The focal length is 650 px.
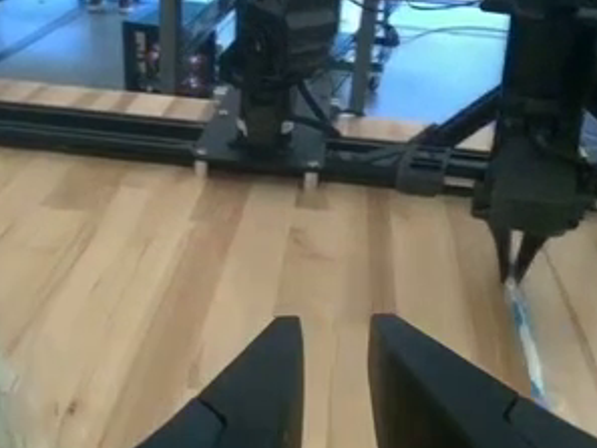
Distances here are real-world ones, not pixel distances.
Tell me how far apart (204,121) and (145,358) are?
13.79 inches

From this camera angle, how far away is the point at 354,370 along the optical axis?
0.42 m

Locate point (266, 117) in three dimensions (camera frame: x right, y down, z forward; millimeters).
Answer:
(-31, -101, 618)

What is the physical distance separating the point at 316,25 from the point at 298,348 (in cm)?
51.2

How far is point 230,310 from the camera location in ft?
1.50

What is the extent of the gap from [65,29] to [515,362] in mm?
3945

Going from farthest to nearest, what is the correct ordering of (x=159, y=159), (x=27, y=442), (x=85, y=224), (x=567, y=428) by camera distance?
1. (x=159, y=159)
2. (x=85, y=224)
3. (x=27, y=442)
4. (x=567, y=428)

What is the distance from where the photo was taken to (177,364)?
1.333ft

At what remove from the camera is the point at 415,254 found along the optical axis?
0.54 m

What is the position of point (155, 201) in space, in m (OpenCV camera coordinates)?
(-0.128, -0.020, 0.581)

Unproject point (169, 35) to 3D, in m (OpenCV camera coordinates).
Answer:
(-0.380, -0.556, 1.902)

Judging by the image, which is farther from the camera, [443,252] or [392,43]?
[392,43]

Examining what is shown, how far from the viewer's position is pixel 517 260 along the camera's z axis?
49.4 centimetres

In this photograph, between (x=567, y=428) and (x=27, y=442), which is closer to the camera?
(x=567, y=428)

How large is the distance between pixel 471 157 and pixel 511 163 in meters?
0.24

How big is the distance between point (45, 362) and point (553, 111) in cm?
35.8

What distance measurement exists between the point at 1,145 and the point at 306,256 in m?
0.35

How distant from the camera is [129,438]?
354 mm

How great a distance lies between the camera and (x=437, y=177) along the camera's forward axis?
0.63 m

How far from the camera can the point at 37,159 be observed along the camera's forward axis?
2.085 ft

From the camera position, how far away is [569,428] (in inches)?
2.67

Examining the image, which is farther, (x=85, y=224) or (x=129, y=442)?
(x=85, y=224)

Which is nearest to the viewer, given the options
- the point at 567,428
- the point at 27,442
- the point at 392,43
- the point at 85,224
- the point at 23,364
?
the point at 567,428
